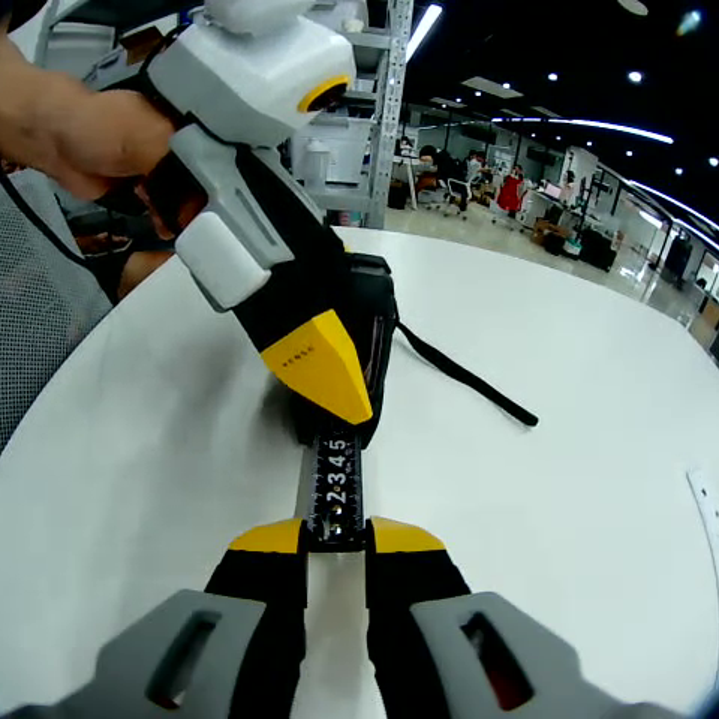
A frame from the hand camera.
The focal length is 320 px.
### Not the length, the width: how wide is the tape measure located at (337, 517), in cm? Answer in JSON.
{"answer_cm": 2.0}

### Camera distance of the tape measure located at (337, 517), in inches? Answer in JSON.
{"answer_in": 4.6}

